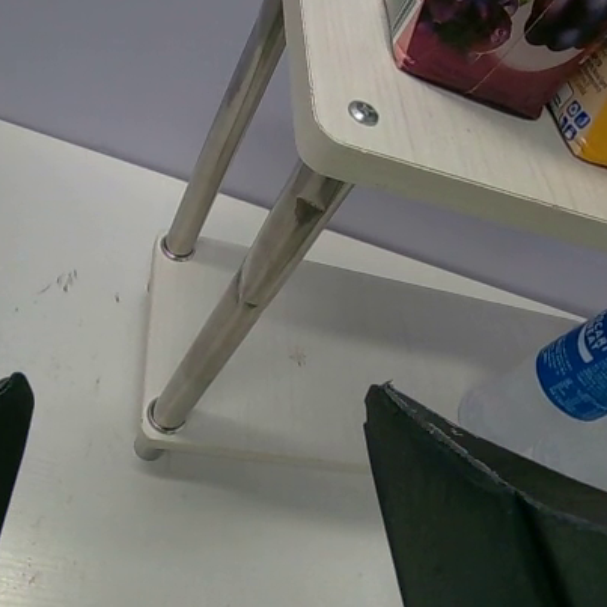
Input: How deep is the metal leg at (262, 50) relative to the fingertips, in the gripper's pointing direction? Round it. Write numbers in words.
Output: Twenty-seven centimetres.
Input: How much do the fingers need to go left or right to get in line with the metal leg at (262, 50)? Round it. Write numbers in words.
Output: Three centimetres right.
